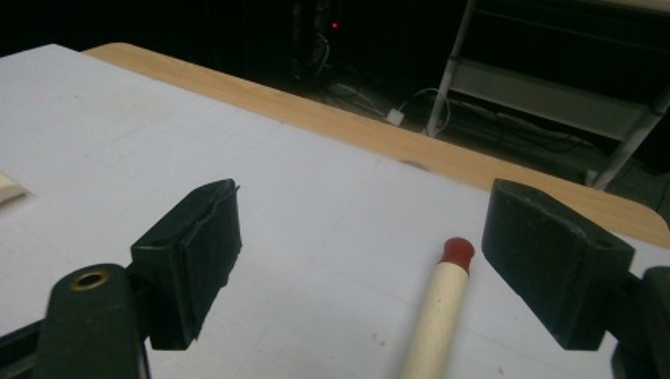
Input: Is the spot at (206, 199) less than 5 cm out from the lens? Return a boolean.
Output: False
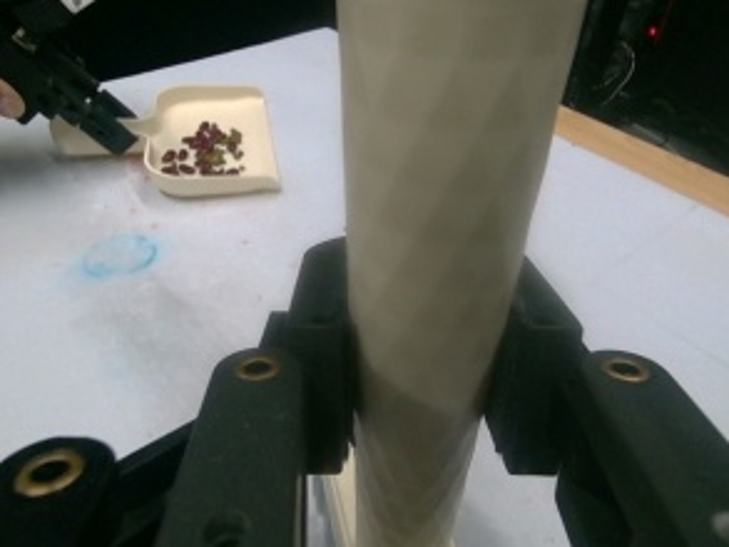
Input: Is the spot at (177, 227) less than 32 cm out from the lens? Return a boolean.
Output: False
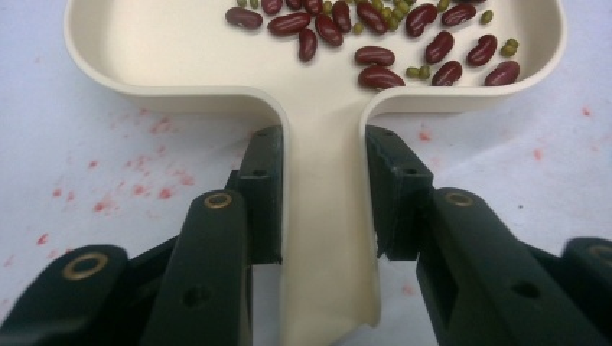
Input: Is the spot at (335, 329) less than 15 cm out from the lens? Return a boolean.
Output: True
